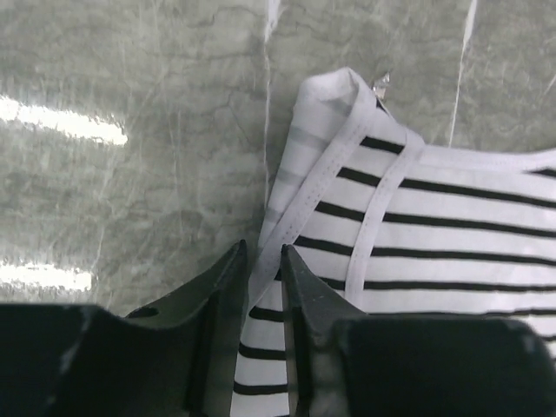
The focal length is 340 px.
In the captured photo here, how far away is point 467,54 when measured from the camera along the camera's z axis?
6.61 inches

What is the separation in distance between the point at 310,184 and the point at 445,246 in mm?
90

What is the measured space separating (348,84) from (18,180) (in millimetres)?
137

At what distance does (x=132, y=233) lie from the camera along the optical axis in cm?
13.8

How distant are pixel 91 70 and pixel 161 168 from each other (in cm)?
4.2

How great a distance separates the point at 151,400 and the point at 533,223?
9.16 inches

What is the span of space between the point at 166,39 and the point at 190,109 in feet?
0.087

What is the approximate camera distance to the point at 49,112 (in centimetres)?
12.1

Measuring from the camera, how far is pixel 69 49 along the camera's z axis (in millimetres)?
119

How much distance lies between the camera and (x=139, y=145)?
132 mm

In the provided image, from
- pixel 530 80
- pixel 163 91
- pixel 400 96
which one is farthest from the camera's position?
pixel 530 80

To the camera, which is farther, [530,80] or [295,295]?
[530,80]

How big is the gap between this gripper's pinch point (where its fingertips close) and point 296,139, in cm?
5.1

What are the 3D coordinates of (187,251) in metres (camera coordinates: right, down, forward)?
(-0.038, 0.017, 0.146)

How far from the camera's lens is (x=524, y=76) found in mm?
181

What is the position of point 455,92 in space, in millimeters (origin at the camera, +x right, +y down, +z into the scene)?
(90, -60, 170)

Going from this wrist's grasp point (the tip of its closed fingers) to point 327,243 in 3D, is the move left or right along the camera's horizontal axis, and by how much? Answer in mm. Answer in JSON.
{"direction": "right", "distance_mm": 31}

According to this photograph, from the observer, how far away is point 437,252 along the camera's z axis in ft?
0.617

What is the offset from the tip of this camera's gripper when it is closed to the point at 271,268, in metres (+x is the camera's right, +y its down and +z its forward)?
(0.003, 0.009, 0.010)

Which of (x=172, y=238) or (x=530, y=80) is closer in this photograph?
(x=172, y=238)

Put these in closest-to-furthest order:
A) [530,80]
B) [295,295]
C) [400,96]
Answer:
1. [295,295]
2. [400,96]
3. [530,80]

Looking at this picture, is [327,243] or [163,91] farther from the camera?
[327,243]

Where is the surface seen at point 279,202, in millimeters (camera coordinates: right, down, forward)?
(1, -4, 154)

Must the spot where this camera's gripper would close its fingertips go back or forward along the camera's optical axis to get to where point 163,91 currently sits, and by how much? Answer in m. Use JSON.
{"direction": "back", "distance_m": 0.019}

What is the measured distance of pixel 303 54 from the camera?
0.144 metres

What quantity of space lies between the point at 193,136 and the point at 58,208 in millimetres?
58

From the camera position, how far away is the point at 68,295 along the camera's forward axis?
13.5 centimetres
